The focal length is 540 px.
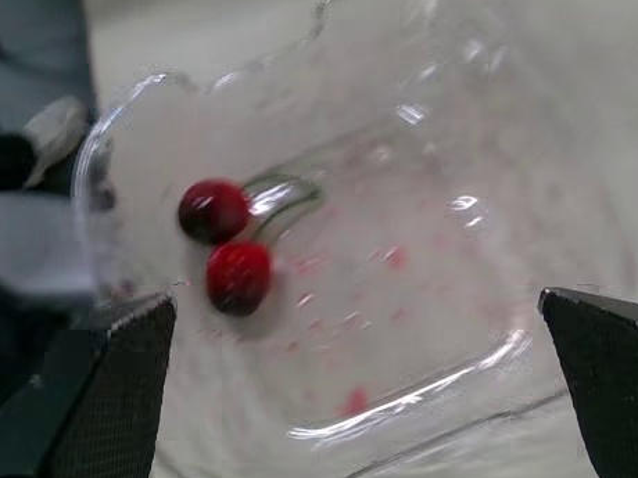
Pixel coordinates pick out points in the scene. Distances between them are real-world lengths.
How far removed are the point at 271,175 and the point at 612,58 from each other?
0.165 meters

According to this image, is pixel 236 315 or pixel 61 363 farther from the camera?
pixel 236 315

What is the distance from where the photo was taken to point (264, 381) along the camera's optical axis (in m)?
0.233

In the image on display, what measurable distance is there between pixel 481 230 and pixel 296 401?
109 mm

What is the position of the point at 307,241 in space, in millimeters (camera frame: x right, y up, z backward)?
(-6, -1, -248)

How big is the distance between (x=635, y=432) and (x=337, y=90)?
221 mm

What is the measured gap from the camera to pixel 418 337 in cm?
22.8

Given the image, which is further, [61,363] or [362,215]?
[362,215]

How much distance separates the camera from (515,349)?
0.218 metres

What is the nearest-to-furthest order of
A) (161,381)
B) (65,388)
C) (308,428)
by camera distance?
1. (65,388)
2. (161,381)
3. (308,428)

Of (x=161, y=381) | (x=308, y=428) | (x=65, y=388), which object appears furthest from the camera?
(x=308, y=428)

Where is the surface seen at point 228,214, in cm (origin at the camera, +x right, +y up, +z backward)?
(-4.0, 1.1, -23.5)

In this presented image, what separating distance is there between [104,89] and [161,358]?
0.236 meters

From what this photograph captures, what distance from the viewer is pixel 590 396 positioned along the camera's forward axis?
8.6 cm

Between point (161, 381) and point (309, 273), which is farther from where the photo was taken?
point (309, 273)

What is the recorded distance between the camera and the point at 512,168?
23.9cm

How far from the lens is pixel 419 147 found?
0.252m

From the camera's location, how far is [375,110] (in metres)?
0.260

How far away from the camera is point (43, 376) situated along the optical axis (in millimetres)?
66

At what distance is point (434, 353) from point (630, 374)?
0.153 m

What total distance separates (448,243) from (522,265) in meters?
0.032

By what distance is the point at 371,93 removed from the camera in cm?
26.3

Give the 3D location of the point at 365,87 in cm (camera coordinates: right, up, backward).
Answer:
(2.2, 7.3, -26.5)
